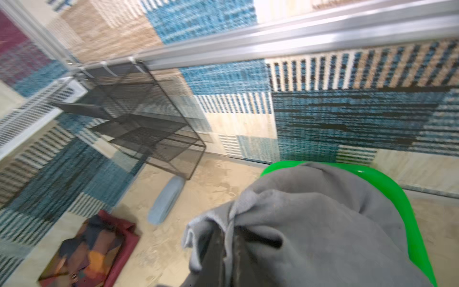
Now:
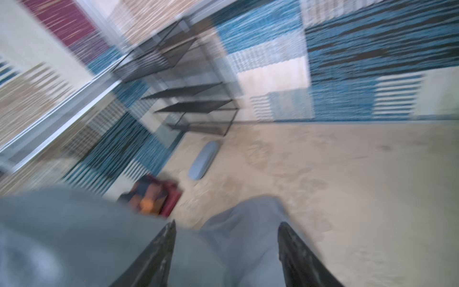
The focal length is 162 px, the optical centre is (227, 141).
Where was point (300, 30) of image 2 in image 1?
[268, 93]
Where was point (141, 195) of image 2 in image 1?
[89, 246]
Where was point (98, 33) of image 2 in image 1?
[31, 44]
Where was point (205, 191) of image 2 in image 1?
[165, 239]
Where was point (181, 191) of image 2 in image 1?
[139, 235]
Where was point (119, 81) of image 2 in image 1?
[59, 110]
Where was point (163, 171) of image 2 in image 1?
[121, 204]
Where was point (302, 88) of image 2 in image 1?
[269, 138]
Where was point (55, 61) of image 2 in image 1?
out of view
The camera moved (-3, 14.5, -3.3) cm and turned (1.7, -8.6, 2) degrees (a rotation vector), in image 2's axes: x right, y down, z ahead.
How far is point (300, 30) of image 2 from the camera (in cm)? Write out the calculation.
Same point in image 1: (268, 93)
Lens distortion: small, but non-square pixels can throw off triangulation
Depth ≈ 36.7 cm
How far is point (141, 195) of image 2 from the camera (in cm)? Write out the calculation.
Same point in image 1: (89, 246)
Lens distortion: small, but non-square pixels can throw off triangulation
Depth ≈ 56.9 cm
